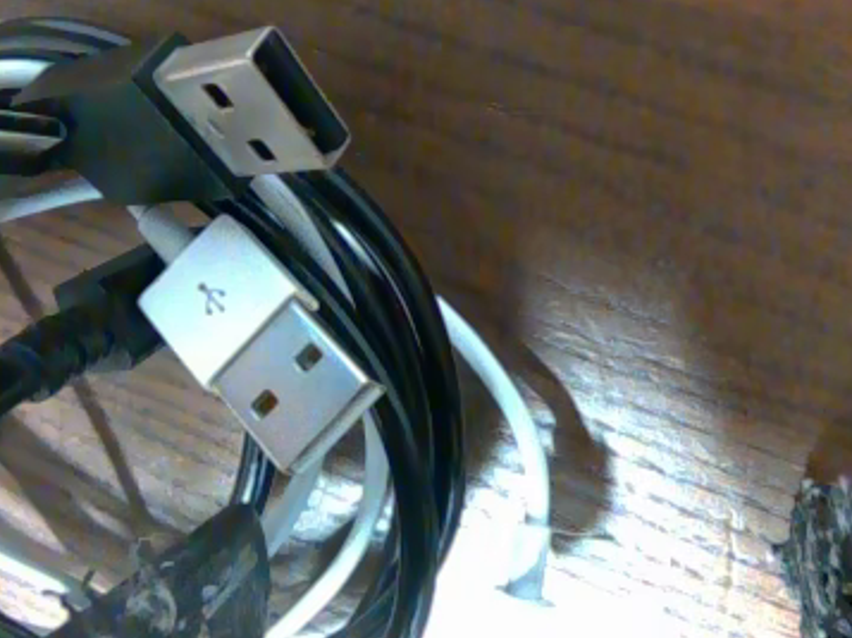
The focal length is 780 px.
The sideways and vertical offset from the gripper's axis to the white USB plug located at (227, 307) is 3.0 centimetres left and 3.6 centimetres up.
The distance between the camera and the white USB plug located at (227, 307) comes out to 8.3 centimetres.
